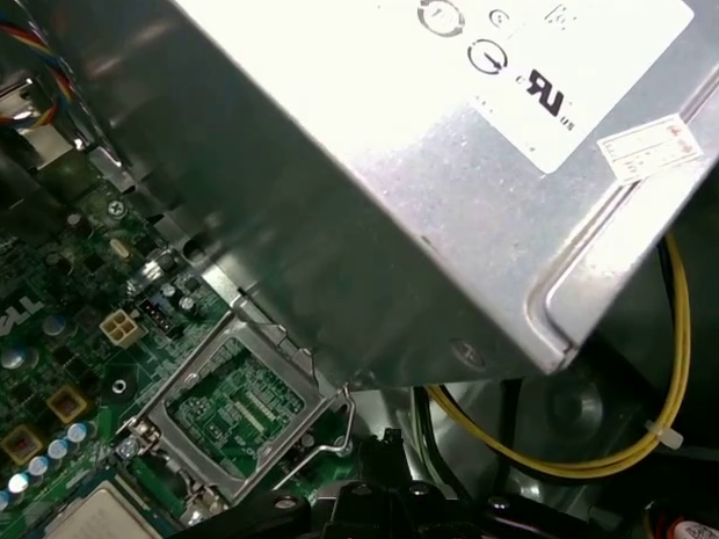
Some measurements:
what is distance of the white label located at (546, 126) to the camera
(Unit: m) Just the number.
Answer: 0.061
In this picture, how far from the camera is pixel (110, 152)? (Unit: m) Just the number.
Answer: 0.191
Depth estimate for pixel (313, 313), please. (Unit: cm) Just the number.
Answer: 12.4
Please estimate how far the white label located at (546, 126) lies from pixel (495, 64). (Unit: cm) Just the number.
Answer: 1.1
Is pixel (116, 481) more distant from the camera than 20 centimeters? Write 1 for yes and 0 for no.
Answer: 0
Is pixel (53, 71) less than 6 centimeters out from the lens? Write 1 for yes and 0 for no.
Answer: 0
